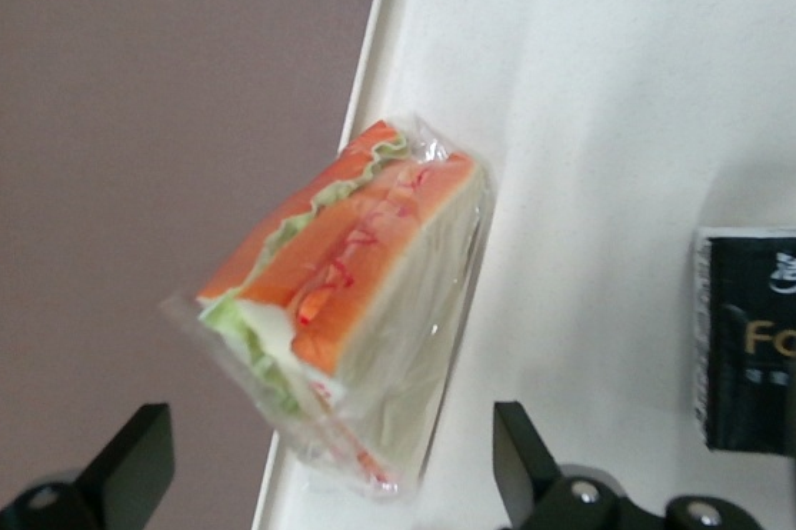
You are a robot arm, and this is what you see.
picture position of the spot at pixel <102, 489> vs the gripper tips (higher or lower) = lower
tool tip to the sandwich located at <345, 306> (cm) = 4
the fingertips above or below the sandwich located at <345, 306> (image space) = below
